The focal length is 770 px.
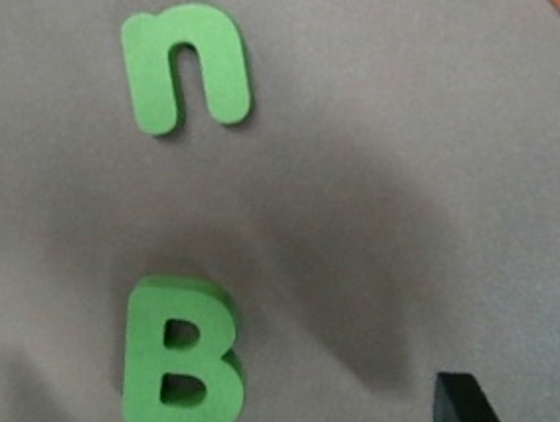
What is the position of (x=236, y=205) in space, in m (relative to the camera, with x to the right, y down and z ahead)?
(-0.009, -0.002, 0.161)

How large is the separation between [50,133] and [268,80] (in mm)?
47

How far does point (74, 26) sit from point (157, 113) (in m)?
0.03

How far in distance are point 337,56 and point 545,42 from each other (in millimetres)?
42

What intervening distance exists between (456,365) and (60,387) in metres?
0.09

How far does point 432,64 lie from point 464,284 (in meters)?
0.05

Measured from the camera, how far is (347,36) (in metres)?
0.15

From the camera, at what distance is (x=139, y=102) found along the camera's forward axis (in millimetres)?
150

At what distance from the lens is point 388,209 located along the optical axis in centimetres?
16.0

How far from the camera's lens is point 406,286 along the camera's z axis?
0.16 metres

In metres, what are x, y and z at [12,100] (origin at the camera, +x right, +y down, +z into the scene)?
(-0.056, -0.023, 0.157)

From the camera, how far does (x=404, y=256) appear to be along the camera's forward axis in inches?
6.38

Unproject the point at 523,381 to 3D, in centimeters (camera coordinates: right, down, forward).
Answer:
(5.1, 3.5, 16.7)

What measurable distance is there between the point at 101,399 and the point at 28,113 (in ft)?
0.21

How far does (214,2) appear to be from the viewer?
0.15 m

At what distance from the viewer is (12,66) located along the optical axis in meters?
0.15

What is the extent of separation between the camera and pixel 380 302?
16.4 centimetres

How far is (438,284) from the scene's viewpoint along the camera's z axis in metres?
0.16
